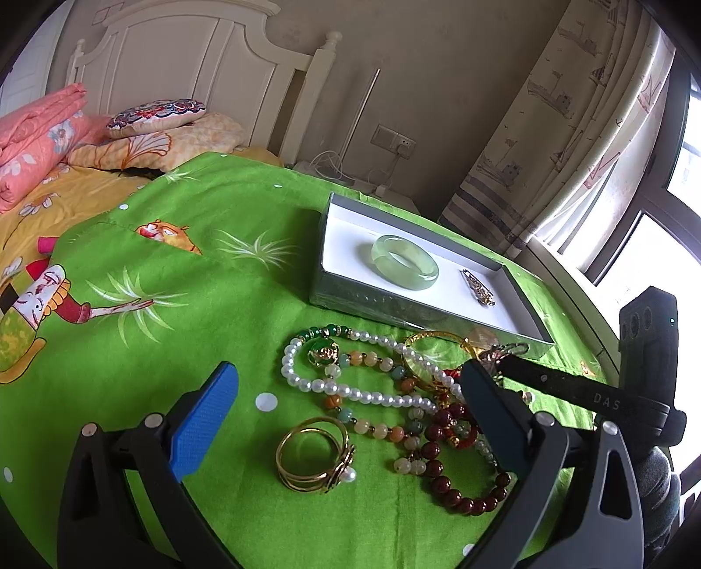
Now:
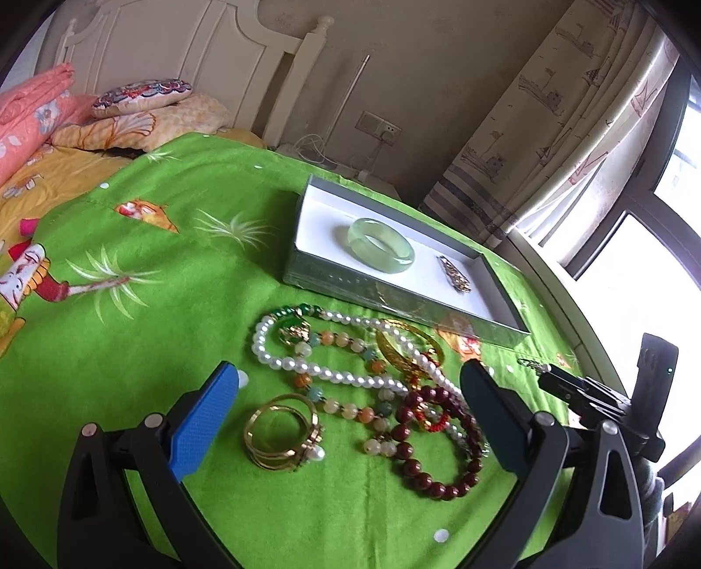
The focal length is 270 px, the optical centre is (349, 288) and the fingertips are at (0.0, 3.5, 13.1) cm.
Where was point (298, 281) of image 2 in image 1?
[324, 302]
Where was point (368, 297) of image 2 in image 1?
[395, 316]
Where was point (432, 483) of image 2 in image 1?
[461, 499]
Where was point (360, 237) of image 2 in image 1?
[384, 254]
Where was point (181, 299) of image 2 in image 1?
[206, 321]
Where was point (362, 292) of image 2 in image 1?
[389, 311]
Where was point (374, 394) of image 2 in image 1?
[404, 413]
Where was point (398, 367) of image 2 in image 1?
[426, 385]
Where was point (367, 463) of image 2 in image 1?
[397, 482]
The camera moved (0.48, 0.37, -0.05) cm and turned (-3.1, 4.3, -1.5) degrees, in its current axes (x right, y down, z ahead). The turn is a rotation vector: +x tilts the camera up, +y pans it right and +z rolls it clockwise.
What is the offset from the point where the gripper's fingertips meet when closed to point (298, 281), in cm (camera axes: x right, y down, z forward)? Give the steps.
Same point in image 1: (324, 302)
Lens distortion: small
Without the rotation = (324, 302) rotated by (3.1, -4.3, 1.5) degrees = (303, 287)
Disparity in y = 287 - 281 = 6 px, too small to triangulate
Estimated depth ~ 20.0 cm
Right of the camera = (x - centre x) * depth / focal length = (298 - 349) * 20.0 / 270 = -3.8 cm
Down from the camera = (y - centre y) * depth / focal length = (281 - 288) * 20.0 / 270 = -0.5 cm
From the fingertips = (right, down, depth) - fingertips = (-3.8, -0.5, 20.0) - (0.0, 3.5, 13.1) = (-3.8, -4.0, 6.9) cm
Between the fingers? no
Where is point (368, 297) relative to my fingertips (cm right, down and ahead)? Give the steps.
Same point in image 1: (395, 316)
Lens distortion: small
Without the rotation = (395, 316) rotated by (3.1, -4.3, 1.5) degrees = (374, 302)
Disparity in x = 374 - 368 = 6 px, too small to triangulate
Estimated depth ~ 21.5 cm
Right of the camera = (x - centre x) * depth / focal length = (368 - 349) * 21.5 / 270 = 1.5 cm
Down from the camera = (y - centre y) * depth / focal length = (297 - 288) * 21.5 / 270 = 0.7 cm
From the fingertips = (right, down, depth) - fingertips = (1.5, 0.7, 21.5) - (0.0, 3.5, 13.1) = (1.5, -2.8, 8.4) cm
Between the fingers? no
